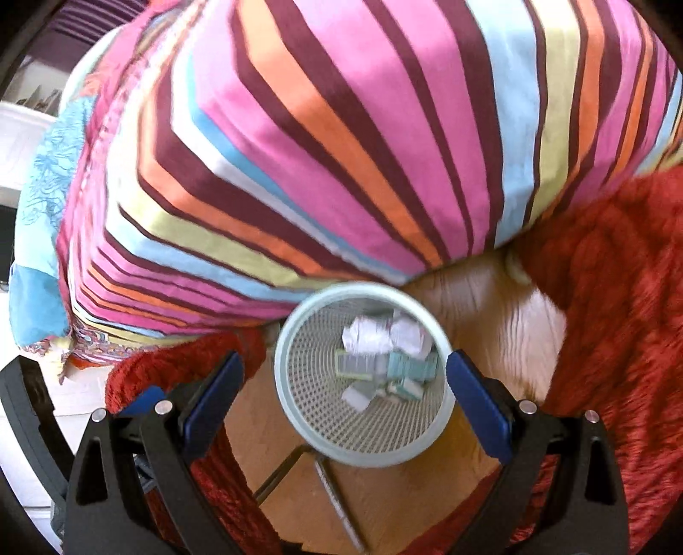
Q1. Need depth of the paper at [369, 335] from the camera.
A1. Its depth is about 42.1 centimetres.

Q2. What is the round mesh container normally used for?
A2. Holding waste or small items

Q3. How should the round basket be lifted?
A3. By its rim, kept upright

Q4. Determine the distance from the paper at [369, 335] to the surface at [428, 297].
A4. Estimated: 16.2 centimetres.

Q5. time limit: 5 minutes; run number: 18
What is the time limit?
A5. 5 minutes

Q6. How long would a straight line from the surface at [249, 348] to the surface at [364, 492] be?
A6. Close to 47.3 centimetres.

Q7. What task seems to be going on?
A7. Handling items in a basket, perhaps tidying

